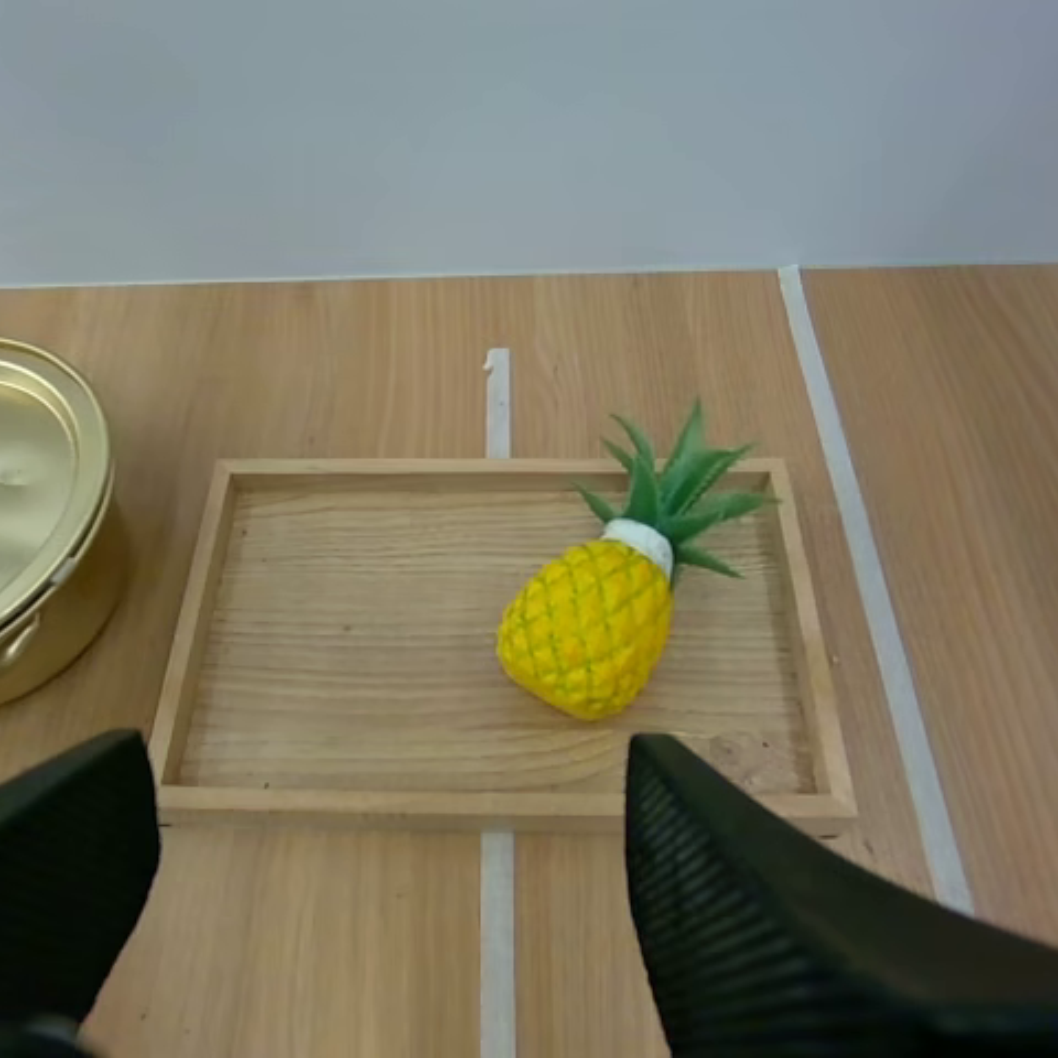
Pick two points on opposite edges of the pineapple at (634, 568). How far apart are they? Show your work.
Actual span ≈ 11.6 cm
Edge pixels: (557, 708), (704, 445)
Apparent span = √((704 - 557)² + (708 - 445)²) = 301 px
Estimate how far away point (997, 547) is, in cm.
38.1
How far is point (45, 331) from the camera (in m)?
0.483
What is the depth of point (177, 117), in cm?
40.8
